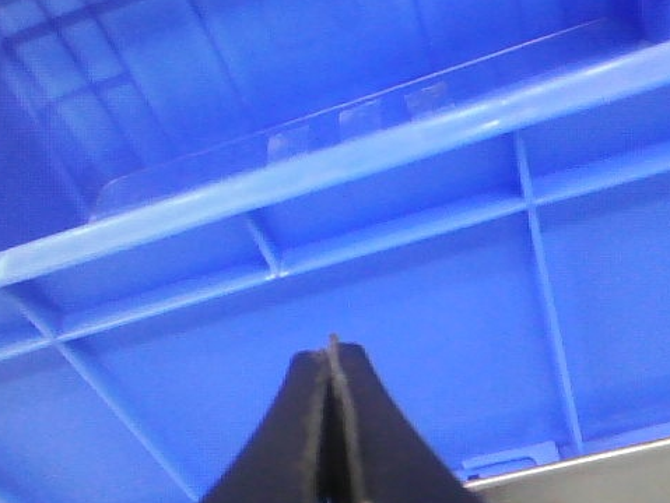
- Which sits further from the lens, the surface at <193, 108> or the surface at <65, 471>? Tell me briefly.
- I'd go with the surface at <193, 108>.
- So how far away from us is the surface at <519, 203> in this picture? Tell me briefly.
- I'd estimate 15.8 centimetres.
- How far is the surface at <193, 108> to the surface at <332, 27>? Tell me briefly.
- My estimate is 11.0 centimetres.
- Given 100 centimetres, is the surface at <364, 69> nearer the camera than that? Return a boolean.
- True
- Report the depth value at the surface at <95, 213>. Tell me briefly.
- The surface at <95, 213> sits about 47.8 centimetres away.
